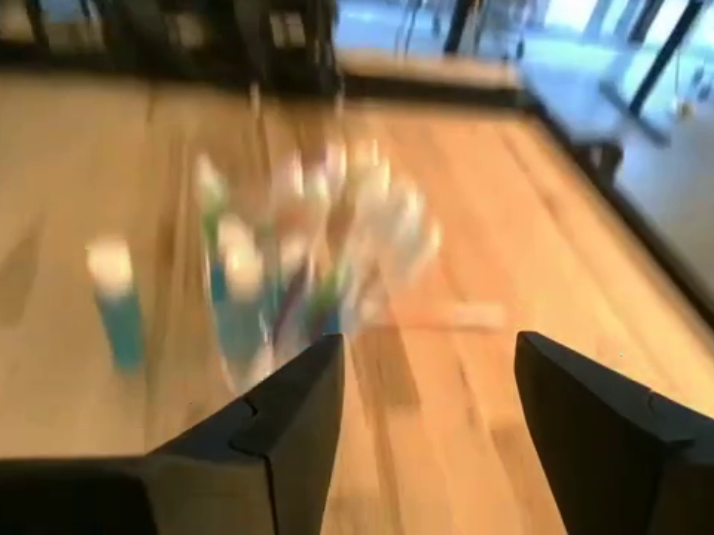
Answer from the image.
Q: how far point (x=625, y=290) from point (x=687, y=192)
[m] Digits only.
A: 2.50
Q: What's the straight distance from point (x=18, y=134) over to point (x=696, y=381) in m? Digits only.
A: 0.67
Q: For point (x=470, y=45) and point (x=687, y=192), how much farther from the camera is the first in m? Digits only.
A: 0.52
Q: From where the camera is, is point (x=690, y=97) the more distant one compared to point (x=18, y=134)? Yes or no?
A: Yes.
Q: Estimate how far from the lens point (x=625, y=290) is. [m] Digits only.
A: 0.47
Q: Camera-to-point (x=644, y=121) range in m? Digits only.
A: 3.01
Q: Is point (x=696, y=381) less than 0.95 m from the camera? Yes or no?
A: Yes.
